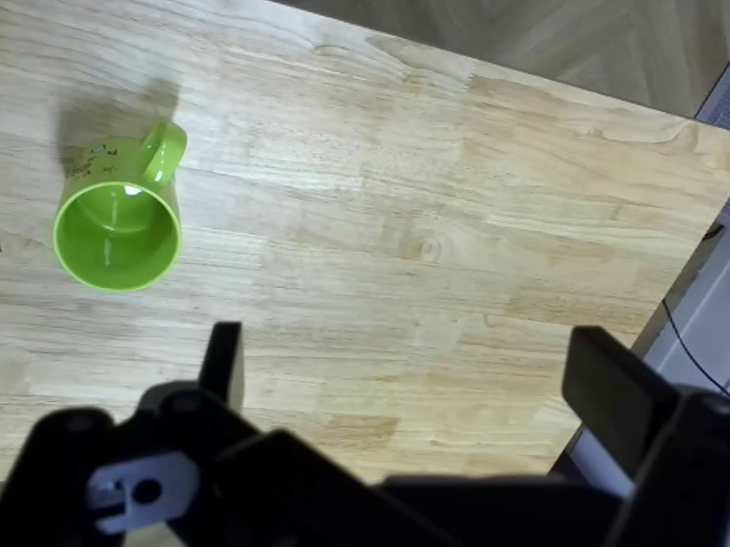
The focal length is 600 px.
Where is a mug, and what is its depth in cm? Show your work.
Pixel: (117, 226)
Opposite edges: (113, 291), (122, 138)
Span in pixels = √((122 − 113)² + (291 − 138)²) = 153 px
True span ≈ 11.7 cm
Distance = focal length × true span / span in pixels = 600 × 11.7 / 153 = 45.9 cm
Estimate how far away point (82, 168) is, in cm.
42.7
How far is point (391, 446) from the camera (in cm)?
73.0
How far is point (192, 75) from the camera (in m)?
0.46
